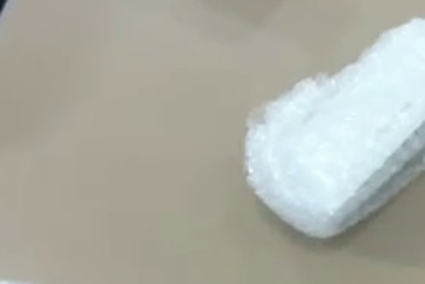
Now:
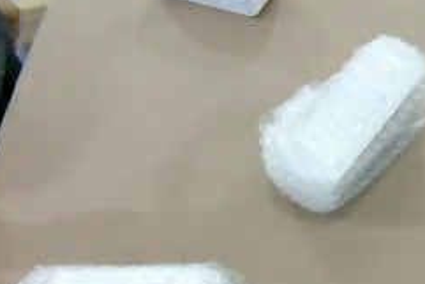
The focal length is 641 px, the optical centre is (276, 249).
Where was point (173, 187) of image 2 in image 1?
[146, 181]
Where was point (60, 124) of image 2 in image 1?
[31, 87]
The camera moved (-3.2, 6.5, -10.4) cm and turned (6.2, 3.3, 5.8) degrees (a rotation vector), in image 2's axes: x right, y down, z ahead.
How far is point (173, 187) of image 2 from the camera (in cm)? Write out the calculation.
Match in image 1: (146, 181)
Lens distortion: small
Corrected for the turn = (146, 181) rotated by (-6.2, -3.3, -5.8) degrees = (105, 266)
Parallax in y = 266 - 187 = 79 px
Pixels from centre = 266 - 249 = 17 px
Depth = (focal length * move down - pixels from centre * move ahead) / parallax = (641 * 6.5 - 17 * (-10.4)) / 79 = (4166.5 - (-176.8)) / 79 = 4343.3 / 79 = 55.0 cm
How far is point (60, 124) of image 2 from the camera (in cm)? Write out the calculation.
Match in image 1: (31, 87)
Lens distortion: too large to triangulate
Depth by eye: about 60.8 cm
